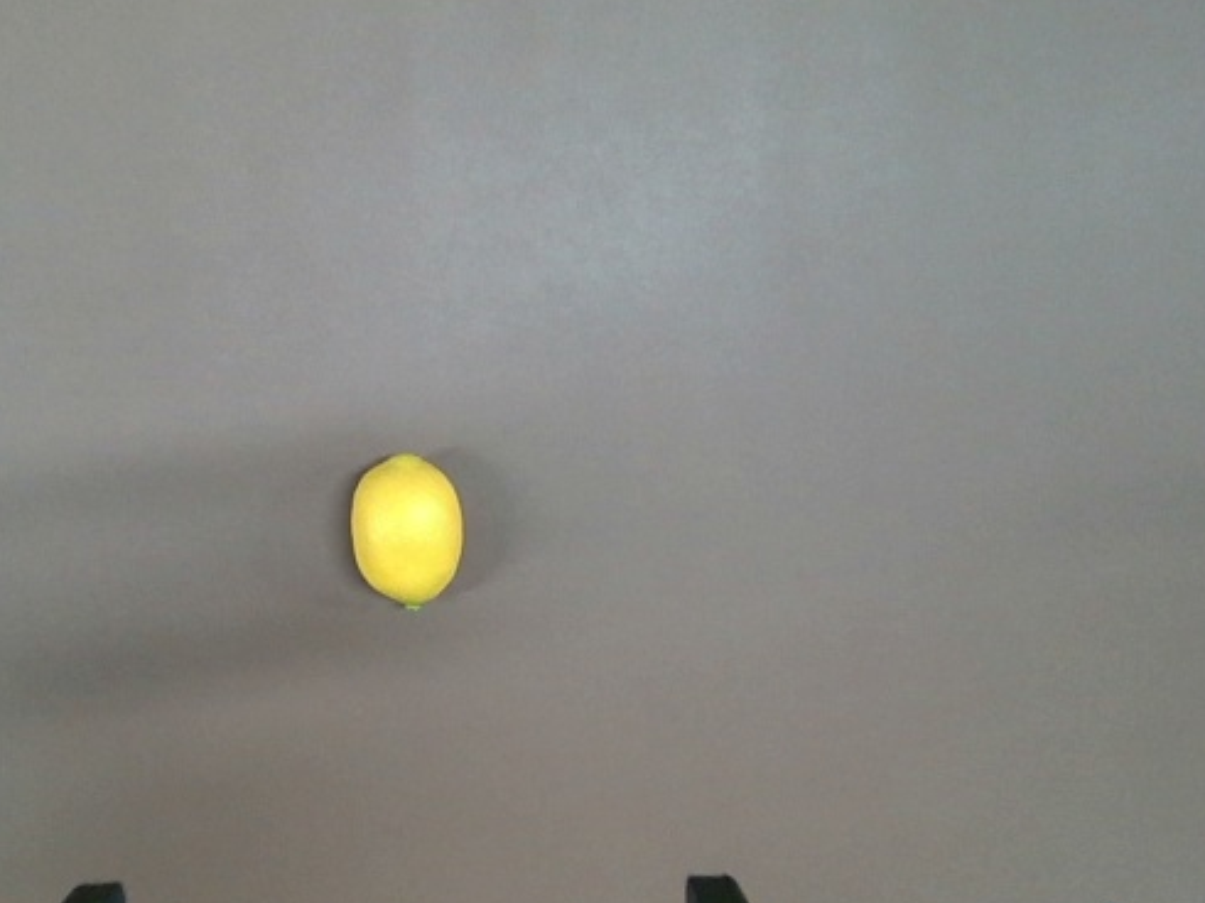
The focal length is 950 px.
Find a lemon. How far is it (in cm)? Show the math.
Pixel: (403, 504)
Opposite edges: (407, 455), (407, 607)
Size in pixels = 607 - 455 = 152 px
Real size: about 8.9 cm
Depth = focal length * real size / size in pixels = 950 * 8.9 / 152 = 55.6 cm
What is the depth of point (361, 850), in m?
0.636
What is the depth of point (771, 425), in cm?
57.3
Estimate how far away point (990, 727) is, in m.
0.627
